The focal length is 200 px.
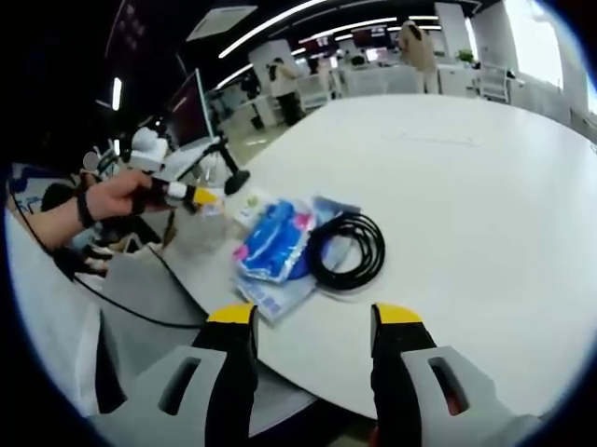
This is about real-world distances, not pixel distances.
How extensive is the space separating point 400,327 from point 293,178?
43.9cm

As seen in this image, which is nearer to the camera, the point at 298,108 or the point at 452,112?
the point at 452,112

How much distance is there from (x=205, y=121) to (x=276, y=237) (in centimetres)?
44.2

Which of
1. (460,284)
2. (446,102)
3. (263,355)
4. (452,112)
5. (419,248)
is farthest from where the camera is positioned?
(446,102)

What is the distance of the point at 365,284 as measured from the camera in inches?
9.00

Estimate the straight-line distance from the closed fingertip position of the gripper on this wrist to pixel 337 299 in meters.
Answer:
0.113

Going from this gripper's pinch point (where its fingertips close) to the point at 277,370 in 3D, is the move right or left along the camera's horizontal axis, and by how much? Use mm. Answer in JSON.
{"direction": "left", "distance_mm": 47}

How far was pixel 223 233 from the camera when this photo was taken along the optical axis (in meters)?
0.413

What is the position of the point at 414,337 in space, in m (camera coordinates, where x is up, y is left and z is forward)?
(-0.052, -0.046, 0.065)

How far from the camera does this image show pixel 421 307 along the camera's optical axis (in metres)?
0.180

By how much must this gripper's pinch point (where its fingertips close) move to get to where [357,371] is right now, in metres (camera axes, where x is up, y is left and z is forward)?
(-0.104, -0.040, 0.028)

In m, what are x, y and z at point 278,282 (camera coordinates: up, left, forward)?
(-0.087, 0.040, 0.256)

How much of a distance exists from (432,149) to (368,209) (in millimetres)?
254

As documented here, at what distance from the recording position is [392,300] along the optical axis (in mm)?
201

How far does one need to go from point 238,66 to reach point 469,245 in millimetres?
4963

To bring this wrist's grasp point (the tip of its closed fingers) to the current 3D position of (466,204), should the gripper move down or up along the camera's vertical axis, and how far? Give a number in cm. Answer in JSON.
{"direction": "up", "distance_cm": 7.8}

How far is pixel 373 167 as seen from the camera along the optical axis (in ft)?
1.322

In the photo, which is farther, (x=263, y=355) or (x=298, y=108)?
(x=298, y=108)

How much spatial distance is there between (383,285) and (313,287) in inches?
3.48

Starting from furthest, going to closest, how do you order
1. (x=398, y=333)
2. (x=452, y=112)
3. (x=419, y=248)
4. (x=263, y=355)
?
(x=452, y=112) → (x=419, y=248) → (x=263, y=355) → (x=398, y=333)

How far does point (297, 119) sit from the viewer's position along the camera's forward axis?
10.683ft

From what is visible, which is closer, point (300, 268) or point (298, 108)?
point (300, 268)

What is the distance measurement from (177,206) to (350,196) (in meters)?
0.316

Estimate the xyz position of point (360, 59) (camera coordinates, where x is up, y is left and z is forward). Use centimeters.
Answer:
(226.2, -74.3, 206.1)

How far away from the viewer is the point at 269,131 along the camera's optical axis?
147.40 inches

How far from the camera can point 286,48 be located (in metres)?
2.810

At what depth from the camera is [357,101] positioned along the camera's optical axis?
0.886 m
